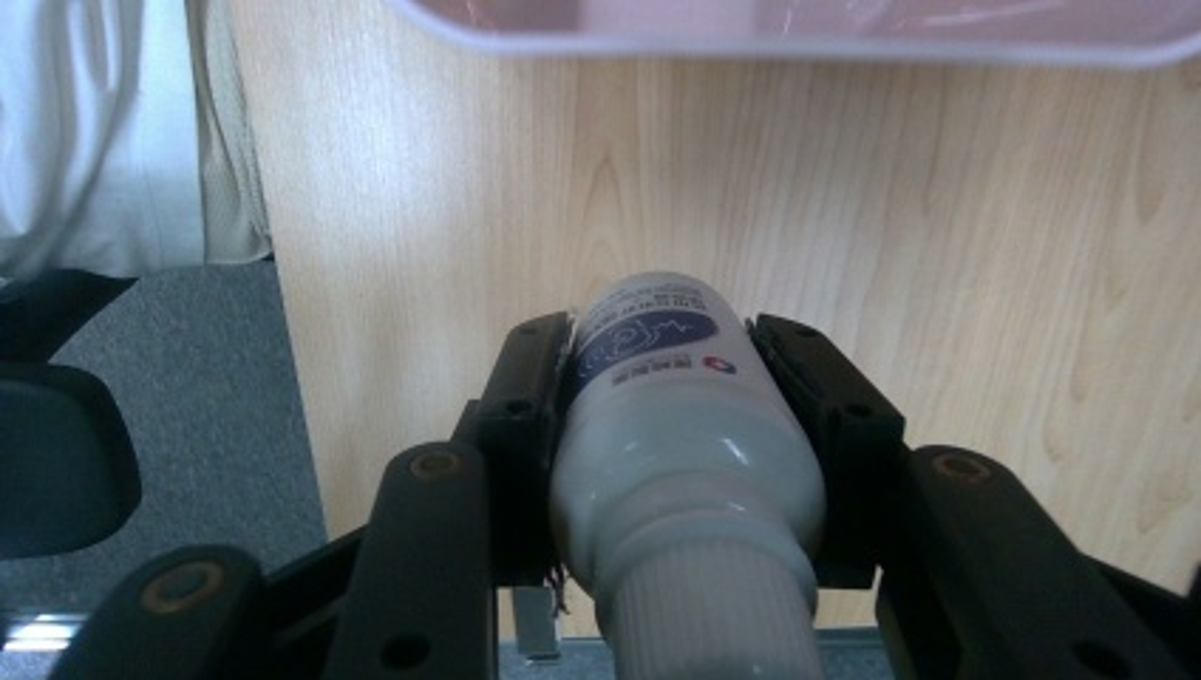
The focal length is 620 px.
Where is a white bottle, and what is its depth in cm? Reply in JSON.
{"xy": [686, 485], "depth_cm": 6.5}
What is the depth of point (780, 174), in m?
0.23
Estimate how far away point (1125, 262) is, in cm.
25.9
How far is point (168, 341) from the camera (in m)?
0.83
